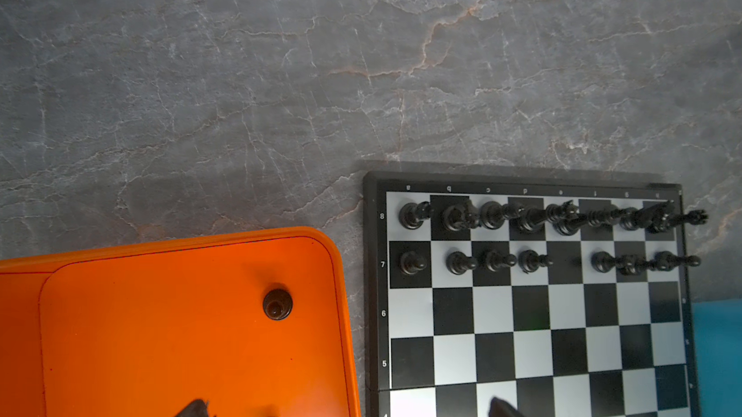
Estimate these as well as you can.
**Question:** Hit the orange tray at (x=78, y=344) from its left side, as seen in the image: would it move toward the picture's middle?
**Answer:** yes

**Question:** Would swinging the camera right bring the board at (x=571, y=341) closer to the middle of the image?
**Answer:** yes

